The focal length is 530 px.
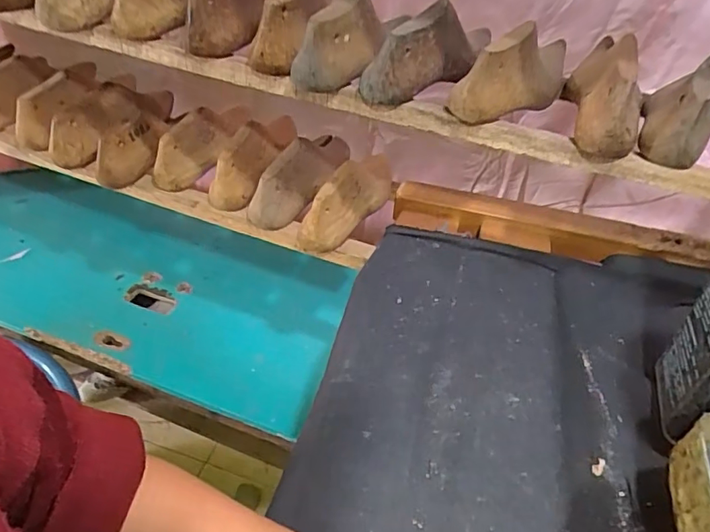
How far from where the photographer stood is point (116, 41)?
61.9 centimetres

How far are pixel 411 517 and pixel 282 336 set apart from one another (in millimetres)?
515

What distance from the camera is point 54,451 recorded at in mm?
272

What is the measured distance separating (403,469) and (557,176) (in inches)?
30.27

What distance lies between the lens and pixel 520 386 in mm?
500

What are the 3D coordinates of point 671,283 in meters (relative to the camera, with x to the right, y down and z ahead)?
(0.377, 0.021, 0.631)

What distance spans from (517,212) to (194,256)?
0.608 m

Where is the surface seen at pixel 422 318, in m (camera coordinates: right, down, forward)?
(0.072, 0.056, 0.562)

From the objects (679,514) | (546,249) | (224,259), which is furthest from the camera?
(224,259)

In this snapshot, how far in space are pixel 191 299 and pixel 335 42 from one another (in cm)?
54.4

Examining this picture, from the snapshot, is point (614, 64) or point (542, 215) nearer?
point (614, 64)

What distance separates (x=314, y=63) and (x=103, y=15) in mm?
301

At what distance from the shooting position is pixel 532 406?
488mm

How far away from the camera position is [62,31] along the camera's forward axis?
601 millimetres

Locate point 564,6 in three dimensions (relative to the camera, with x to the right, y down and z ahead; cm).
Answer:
(35.7, -44.4, 90.7)

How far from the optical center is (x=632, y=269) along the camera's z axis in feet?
2.127

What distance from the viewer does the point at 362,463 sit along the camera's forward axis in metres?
0.427

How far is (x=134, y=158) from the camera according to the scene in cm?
71.7

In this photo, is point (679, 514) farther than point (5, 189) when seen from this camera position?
No

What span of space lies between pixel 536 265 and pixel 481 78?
0.244m

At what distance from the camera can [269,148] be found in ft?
2.535

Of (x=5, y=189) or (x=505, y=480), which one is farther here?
(x=5, y=189)

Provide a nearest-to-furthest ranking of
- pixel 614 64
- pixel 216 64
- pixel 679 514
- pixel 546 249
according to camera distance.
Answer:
pixel 679 514 < pixel 614 64 < pixel 216 64 < pixel 546 249
